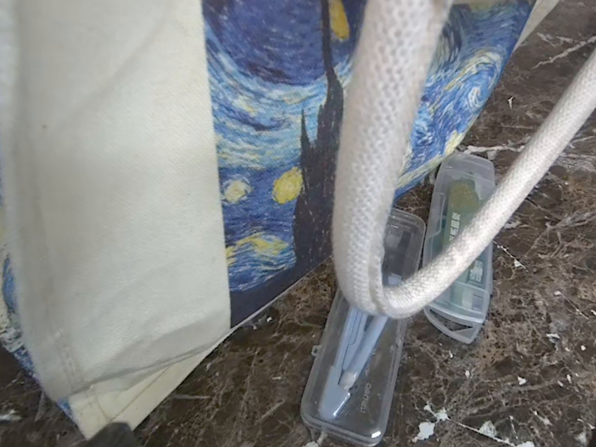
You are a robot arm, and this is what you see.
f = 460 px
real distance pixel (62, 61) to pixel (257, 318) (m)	0.198
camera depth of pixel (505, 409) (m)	0.255
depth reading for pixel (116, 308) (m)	0.163
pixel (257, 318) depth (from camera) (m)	0.279
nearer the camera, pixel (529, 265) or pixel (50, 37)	pixel (50, 37)
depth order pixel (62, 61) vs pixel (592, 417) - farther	pixel (592, 417)
